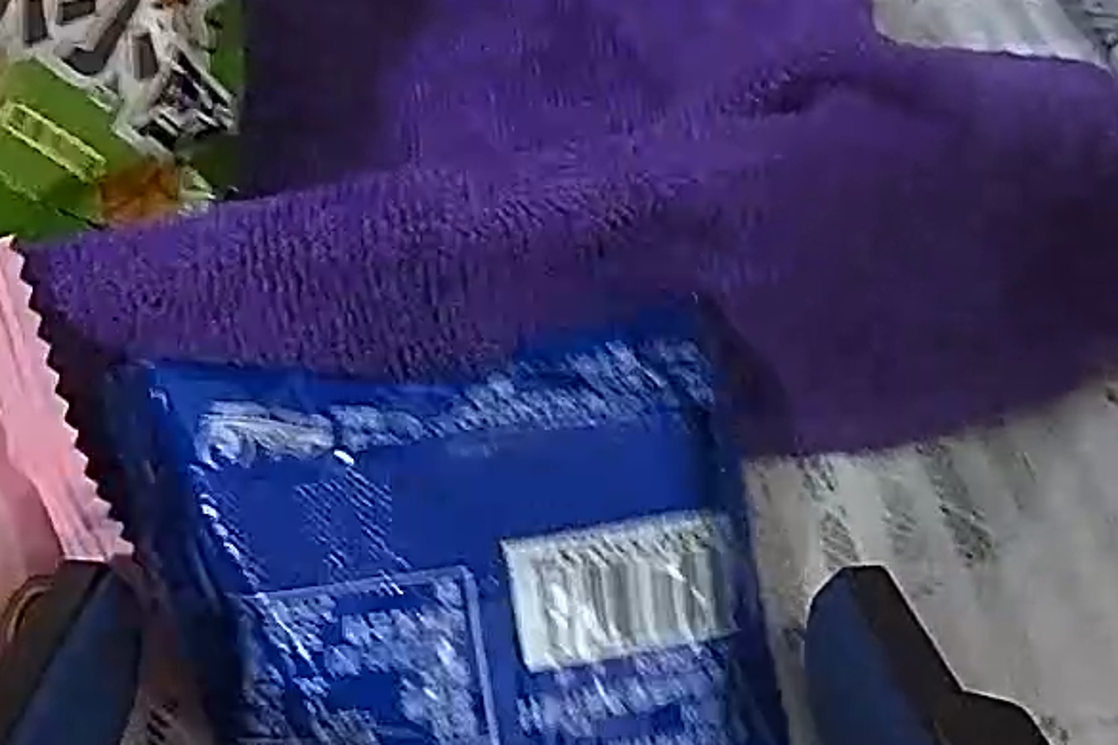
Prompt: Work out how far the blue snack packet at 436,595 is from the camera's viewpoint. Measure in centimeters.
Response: 10.6 centimeters

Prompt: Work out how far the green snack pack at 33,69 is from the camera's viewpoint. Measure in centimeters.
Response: 12.2 centimeters

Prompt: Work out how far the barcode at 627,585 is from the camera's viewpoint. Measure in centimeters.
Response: 10.8 centimeters

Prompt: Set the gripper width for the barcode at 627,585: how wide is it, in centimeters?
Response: 1.3 centimeters

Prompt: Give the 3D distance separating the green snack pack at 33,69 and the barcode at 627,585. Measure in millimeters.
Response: 83 millimeters

